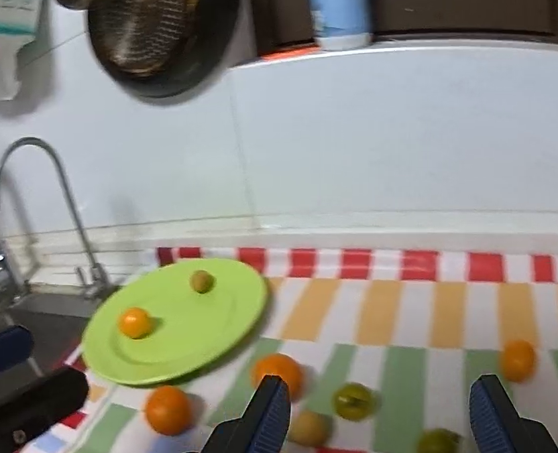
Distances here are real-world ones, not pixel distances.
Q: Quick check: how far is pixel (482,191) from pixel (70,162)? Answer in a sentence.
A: My estimate is 23.3 inches.
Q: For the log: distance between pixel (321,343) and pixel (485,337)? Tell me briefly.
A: Around 6.0 inches.
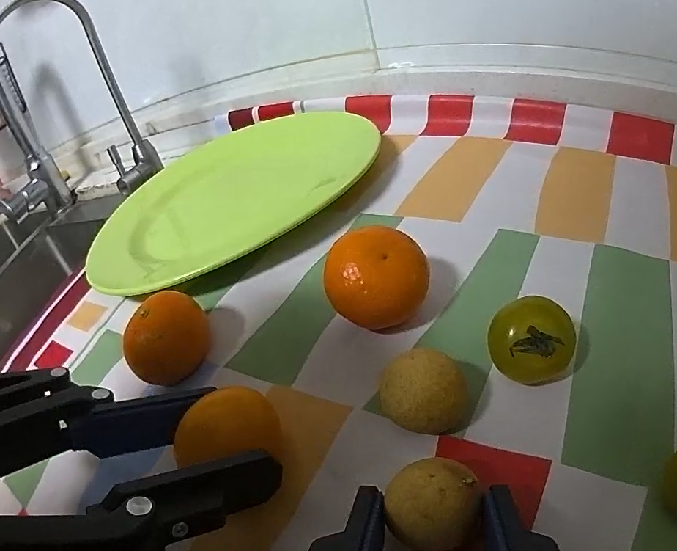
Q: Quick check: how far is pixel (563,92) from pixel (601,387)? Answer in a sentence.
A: My estimate is 9.1 inches.
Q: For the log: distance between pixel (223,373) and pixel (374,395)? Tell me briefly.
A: Around 2.8 inches.
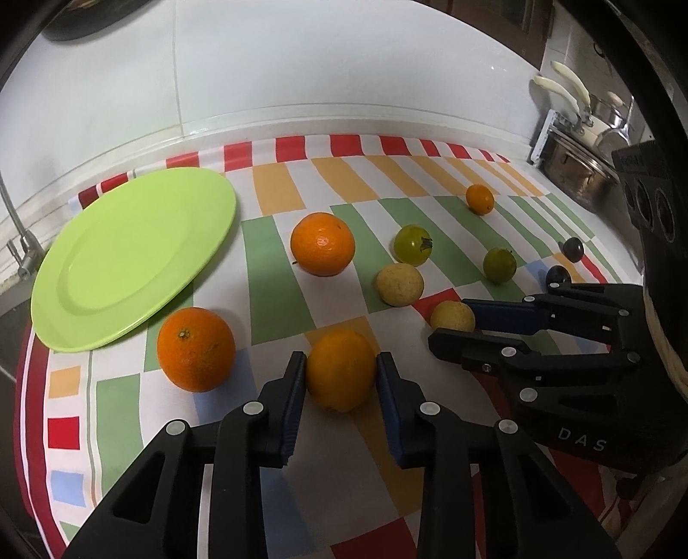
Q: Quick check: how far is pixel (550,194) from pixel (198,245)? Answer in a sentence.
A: My estimate is 20.7 inches.
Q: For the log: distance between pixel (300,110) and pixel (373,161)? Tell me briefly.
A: Around 4.6 inches.
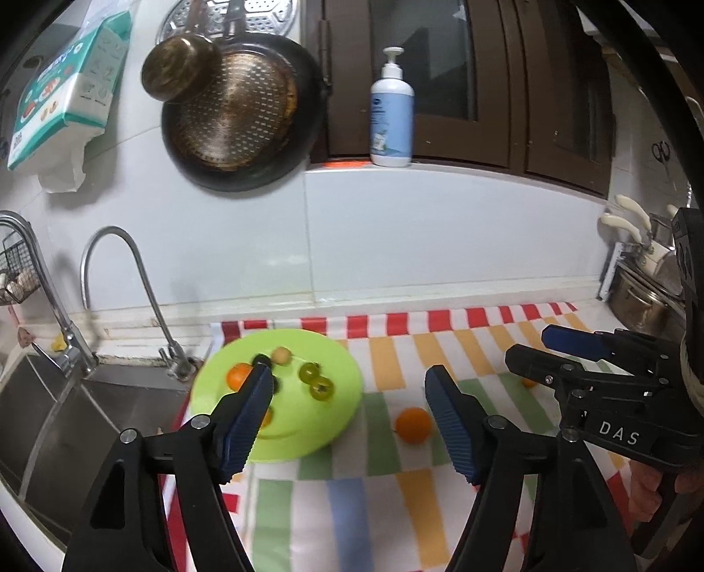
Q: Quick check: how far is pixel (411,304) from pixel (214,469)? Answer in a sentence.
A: My estimate is 15.8 inches.
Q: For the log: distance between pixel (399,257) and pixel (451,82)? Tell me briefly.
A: Around 13.1 inches.
